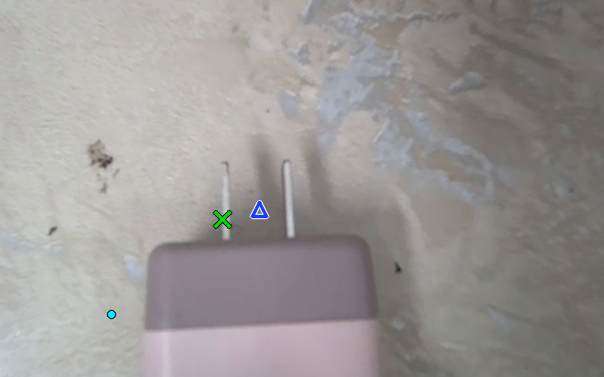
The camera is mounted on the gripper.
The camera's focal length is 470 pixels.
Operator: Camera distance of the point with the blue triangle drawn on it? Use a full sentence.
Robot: The distance between the lens and the point with the blue triangle drawn on it is 114 millimetres.
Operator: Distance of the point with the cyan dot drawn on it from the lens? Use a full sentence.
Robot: In this image, the depth of the point with the cyan dot drawn on it is roughly 108 millimetres.
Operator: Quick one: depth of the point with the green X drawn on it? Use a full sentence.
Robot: From the lens, the point with the green X drawn on it is about 113 millimetres away.
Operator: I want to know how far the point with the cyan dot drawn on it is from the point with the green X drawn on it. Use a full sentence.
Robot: The point with the cyan dot drawn on it and the point with the green X drawn on it are 32 millimetres apart.
